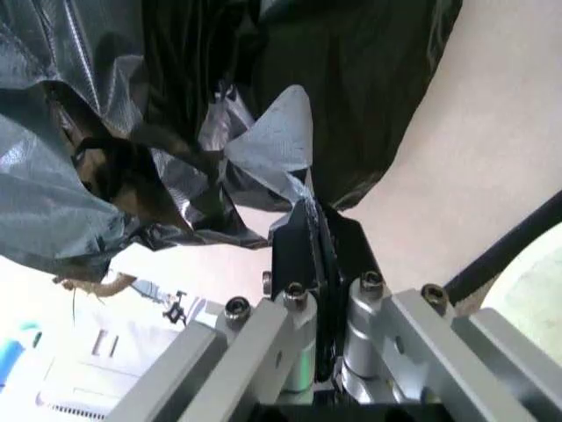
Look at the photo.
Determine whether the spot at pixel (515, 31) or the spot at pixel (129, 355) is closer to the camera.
The spot at pixel (515, 31).
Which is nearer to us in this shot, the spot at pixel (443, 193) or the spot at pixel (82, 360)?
The spot at pixel (443, 193).
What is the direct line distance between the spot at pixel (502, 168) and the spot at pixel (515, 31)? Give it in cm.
15.2 centimetres.
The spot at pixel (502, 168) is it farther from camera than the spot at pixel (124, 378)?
No.
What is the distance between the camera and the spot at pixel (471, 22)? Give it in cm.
28.9 centimetres.
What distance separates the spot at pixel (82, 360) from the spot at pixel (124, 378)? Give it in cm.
15.1 centimetres.
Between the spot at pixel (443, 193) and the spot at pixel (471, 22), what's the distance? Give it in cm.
19.4 centimetres.
